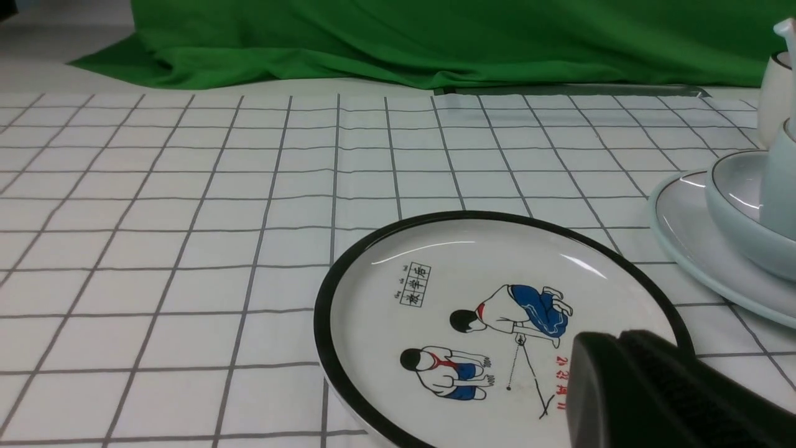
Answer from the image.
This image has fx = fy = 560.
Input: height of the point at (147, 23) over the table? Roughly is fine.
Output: The point at (147, 23) is 4 centimetres above the table.
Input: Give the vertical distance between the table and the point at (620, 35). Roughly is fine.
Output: Measured up from the table, the point at (620, 35) is at 5 centimetres.
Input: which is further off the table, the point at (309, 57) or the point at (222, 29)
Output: Of the point at (309, 57) and the point at (222, 29), the point at (222, 29) is higher.
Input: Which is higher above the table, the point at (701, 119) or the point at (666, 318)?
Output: The one that's higher is the point at (666, 318).
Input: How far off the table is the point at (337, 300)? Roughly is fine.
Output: Measured up from the table, the point at (337, 300) is at 2 centimetres.
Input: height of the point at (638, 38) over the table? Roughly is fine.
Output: Measured up from the table, the point at (638, 38) is at 5 centimetres.
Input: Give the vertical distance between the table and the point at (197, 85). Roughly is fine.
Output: Measured up from the table, the point at (197, 85) is at 0 centimetres.
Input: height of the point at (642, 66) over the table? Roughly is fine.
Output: Measured up from the table, the point at (642, 66) is at 2 centimetres.
